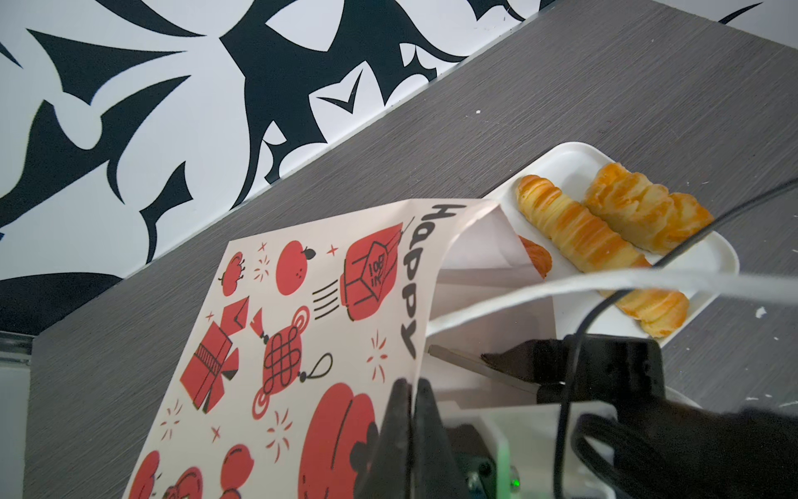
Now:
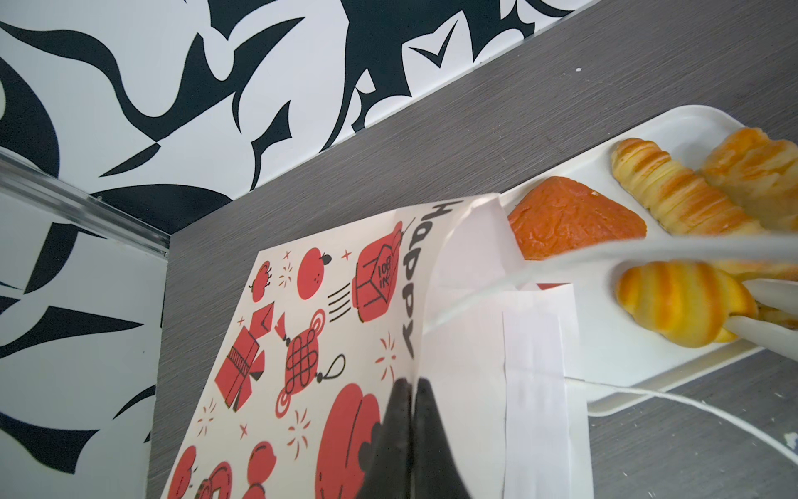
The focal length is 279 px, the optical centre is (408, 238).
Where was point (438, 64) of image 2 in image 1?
[349, 110]
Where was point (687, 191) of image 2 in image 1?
[577, 221]
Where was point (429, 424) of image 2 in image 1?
on the gripper
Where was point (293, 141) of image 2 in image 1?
[195, 202]
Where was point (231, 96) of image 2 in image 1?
[104, 165]
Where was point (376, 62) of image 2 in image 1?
[283, 114]
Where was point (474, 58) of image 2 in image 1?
[384, 102]
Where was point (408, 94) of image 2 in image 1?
[323, 141]
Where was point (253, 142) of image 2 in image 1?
[143, 211]
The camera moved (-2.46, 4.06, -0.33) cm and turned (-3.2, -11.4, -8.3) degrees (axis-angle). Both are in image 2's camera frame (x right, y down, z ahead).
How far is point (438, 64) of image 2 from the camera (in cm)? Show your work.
Match in image 1: (349, 110)
Lens distortion: small, but non-square pixels can throw off triangulation
Estimated depth ≈ 47.6 cm
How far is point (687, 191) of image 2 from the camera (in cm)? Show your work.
Match in image 1: (577, 221)
Lens distortion: small
Corrected for the turn = (577, 221) rotated by (3.2, 11.4, 8.3) degrees = (667, 234)
Disparity in y = 234 - 191 = 43 px
Pixels from centre = 234 - 238 = -4 px
Depth = (focal length * move down - pixels from centre * move ahead) / disparity = (279 * 4.06 - (-4) * (-0.33)) / 43 = (1132.74 - 1.32) / 43 = 1131.42 / 43 = 26.3 cm
